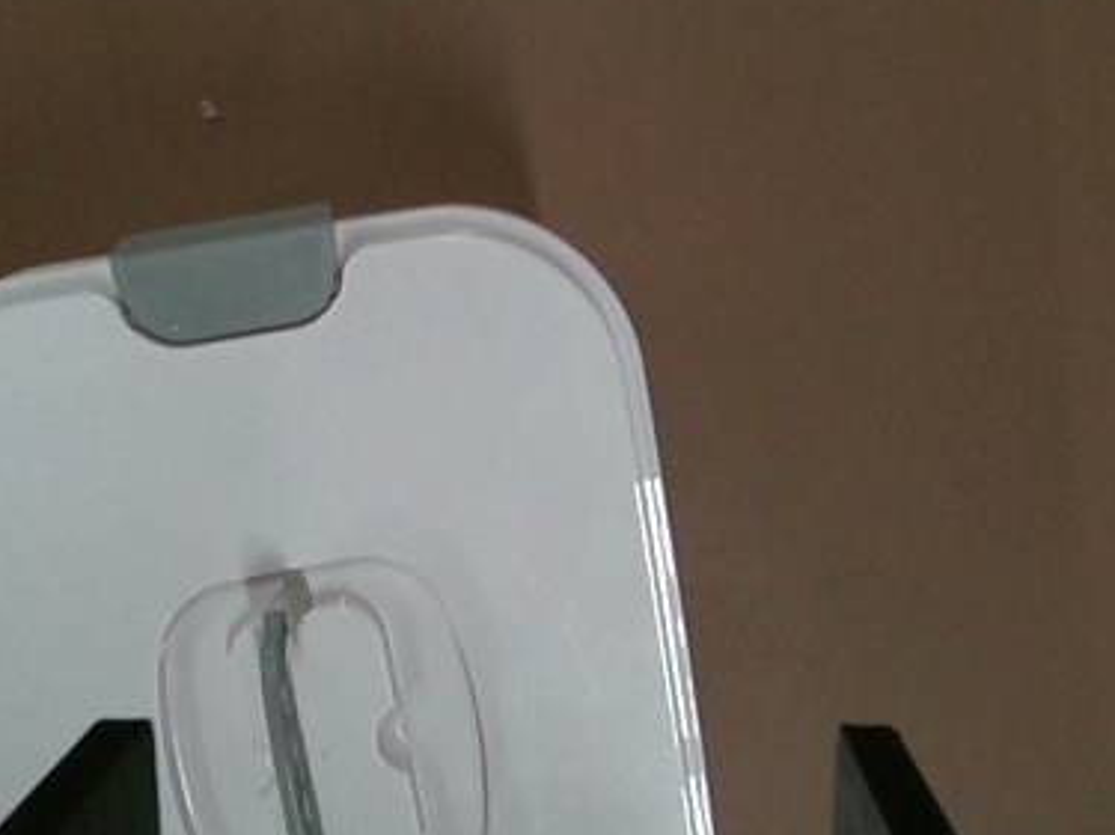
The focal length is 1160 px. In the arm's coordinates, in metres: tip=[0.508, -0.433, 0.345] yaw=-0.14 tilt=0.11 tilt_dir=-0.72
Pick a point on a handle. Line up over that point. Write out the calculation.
Handle: at (298, 785)
Where the gripper would land: (477, 459)
Error right in the picture ≈ -0.059 m
Error up in the picture ≈ -0.099 m
Picture right, in the arm's axes = (cos(yaw), sin(yaw)) = (cos(-0.14), sin(-0.14)) = (0.990, -0.140)
Picture up, in the arm's axes = (-sin(yaw), cos(yaw)) = (0.140, 0.990)
Move = error right × picture right + error up × picture up = -0.059 × (0.990, -0.140) + (-0.099) × (0.140, 0.990) = (-0.072, -0.090) m
Goal = tip + move = (0.508, -0.433) + (-0.072, -0.090) = (0.436, -0.523) m
Distance to move = √((-0.072)² + (-0.090)²) = 0.115 m
Lined up before the move (within 0.02 m)? 0.115 ≥ 0.02, so no
